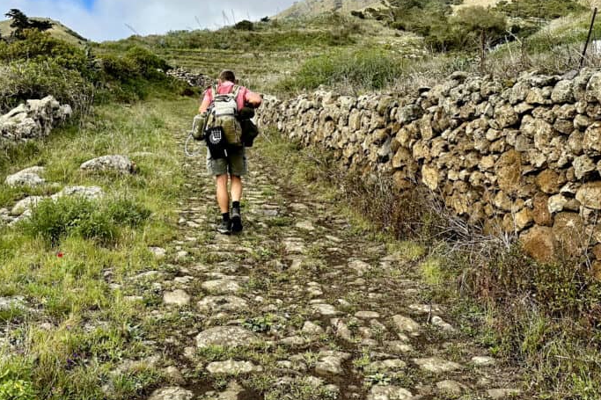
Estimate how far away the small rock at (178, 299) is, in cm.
402.0
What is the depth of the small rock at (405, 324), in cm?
371.3
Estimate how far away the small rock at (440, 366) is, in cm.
313.6
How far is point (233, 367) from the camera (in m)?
3.064
